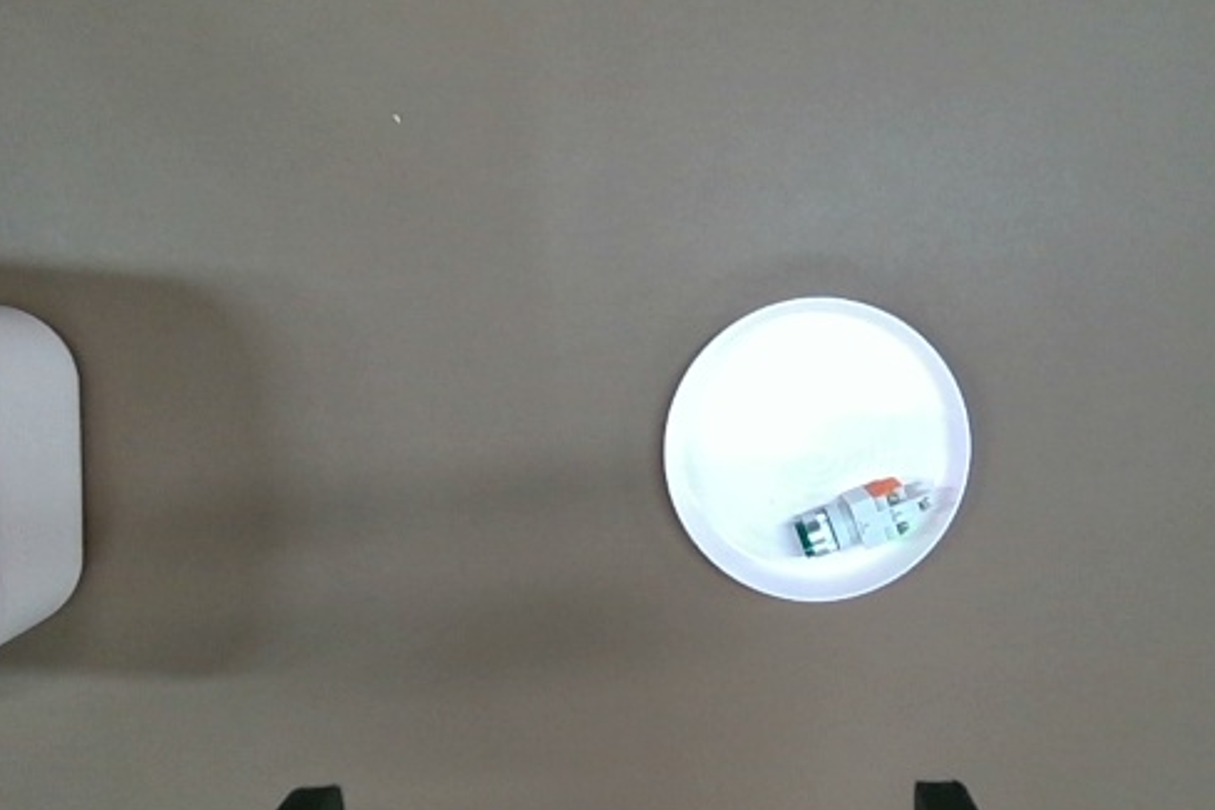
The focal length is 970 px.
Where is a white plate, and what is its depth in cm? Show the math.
Position in the image: (818, 396)
Edges: (664, 449), (970, 449)
Apparent size = 970 - 664 = 306 px
Real size ≈ 18.6 cm
Distance from the camera = focal length · real size / apparent size = 970 · 18.6 / 306 = 59.0 cm
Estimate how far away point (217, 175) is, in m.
0.573
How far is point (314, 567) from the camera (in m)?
0.605
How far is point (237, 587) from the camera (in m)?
0.607
